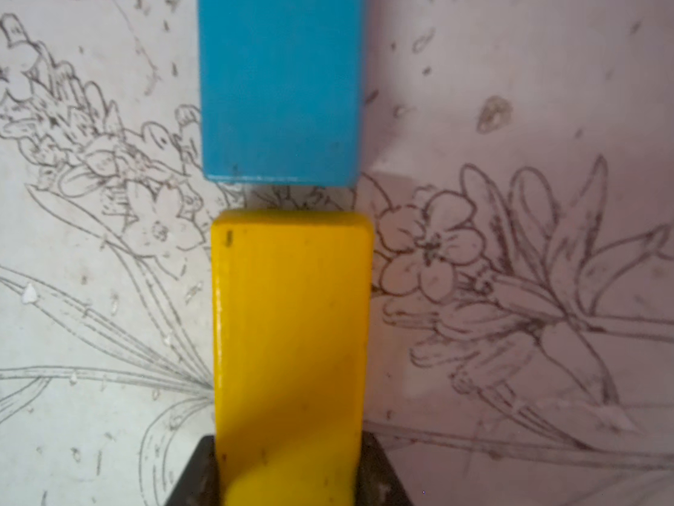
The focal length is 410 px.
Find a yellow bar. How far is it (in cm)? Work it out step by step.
Location: (290, 260)
Edges: (215, 404), (362, 404)
Span in pixels = 362 - 215 = 147 px
Real span ≈ 2.9 cm
Depth = focal length · real span / span in pixels = 410 · 2.9 / 147 = 8.1 cm
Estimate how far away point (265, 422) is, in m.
0.080
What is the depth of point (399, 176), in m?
0.084
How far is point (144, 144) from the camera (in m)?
0.096
